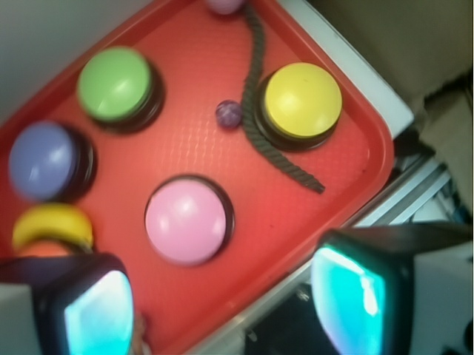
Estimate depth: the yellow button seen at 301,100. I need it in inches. 8.4 in or so.
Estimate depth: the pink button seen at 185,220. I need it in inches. 8.5 in or so.
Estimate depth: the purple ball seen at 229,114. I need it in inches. 9.3 in or so.
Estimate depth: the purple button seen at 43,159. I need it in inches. 8.7 in or so.
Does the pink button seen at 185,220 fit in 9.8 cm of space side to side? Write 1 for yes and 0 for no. 1
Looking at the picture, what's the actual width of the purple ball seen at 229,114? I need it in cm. Something like 2.5 cm.
